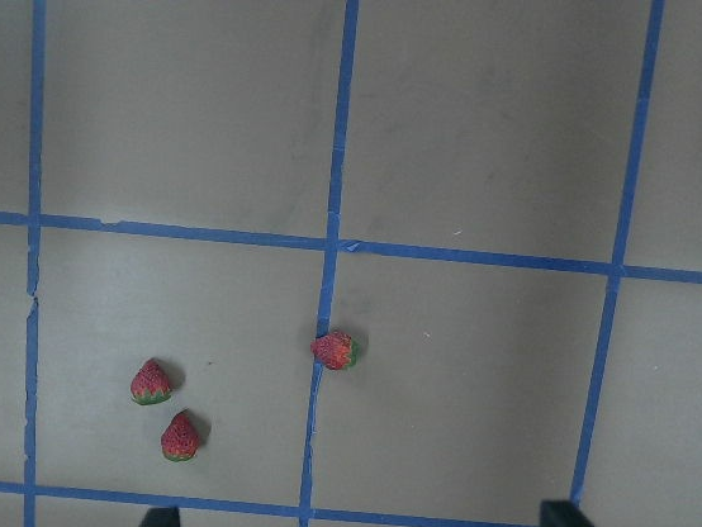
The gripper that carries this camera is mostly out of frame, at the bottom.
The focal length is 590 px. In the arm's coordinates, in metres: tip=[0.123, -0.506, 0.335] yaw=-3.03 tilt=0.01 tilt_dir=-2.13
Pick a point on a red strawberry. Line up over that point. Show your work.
Red strawberry: at (179, 440)
Spot straight below the gripper: (329, 338)
Error right in the image ≈ -0.126 m
Error up in the image ≈ -0.082 m
Image right, in the arm's axes = (cos(yaw), sin(yaw)) = (cos(-3.03), sin(-3.03)) = (-0.994, -0.111)
Image up, in the arm's axes = (-sin(yaw), cos(yaw)) = (0.111, -0.994)
Move = error right × image right + error up × image up = -0.126 × (-0.994, -0.111) + (-0.082) × (0.111, -0.994) = (0.116, 0.095) m
New position = tip + move = (0.123, -0.506) + (0.116, 0.095) = (0.239, -0.411) m
Distance to move = √(0.116² + 0.095²) = 0.150 m
Lined up before moving (within 0.02 m)? 0.150 ≥ 0.02, so no
